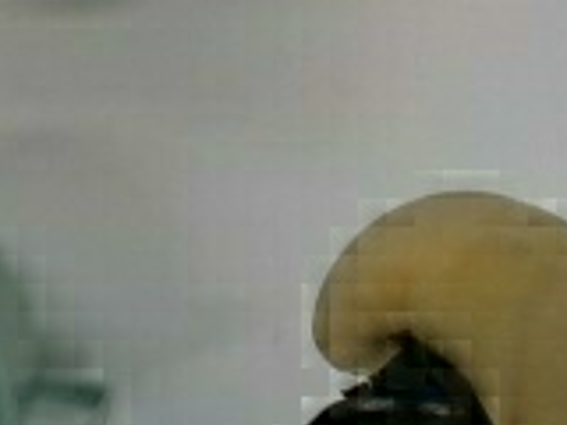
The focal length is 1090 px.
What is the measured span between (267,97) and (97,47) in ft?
0.236

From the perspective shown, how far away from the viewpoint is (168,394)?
44.1 cm

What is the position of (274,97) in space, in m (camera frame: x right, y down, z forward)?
(-0.004, -0.046, 0.440)

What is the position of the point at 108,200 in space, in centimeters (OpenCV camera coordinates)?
(-7.1, -0.5, 44.7)

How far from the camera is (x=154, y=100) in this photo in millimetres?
444

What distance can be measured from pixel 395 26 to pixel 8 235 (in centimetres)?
17.8

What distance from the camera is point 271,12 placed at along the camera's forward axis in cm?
43.9

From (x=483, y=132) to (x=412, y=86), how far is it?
1.33 inches

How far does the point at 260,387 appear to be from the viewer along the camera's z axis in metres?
0.438

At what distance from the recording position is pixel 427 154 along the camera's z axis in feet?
1.427

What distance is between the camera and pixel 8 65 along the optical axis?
0.449 meters

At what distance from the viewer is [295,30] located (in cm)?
43.9

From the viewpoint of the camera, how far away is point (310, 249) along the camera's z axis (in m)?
0.437

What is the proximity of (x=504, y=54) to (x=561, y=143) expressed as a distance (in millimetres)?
42

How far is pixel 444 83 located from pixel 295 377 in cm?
13.2

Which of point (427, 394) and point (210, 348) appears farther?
point (210, 348)

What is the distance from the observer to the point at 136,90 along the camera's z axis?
1.459 ft

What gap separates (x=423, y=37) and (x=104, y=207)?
0.146m

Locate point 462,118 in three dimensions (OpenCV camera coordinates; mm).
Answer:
(72, -38, 433)

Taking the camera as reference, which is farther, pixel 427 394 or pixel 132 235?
pixel 132 235
